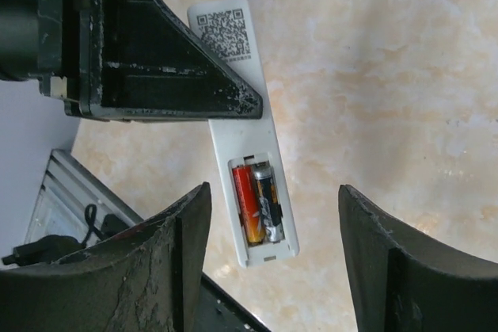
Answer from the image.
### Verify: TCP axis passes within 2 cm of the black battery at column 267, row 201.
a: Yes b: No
b

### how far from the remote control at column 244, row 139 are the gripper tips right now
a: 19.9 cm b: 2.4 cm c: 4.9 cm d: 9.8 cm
c

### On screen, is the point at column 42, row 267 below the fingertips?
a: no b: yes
b

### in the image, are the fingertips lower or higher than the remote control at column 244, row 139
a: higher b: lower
b

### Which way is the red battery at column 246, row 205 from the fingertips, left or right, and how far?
Left 1.6 cm

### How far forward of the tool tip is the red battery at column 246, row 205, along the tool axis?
1.5 cm

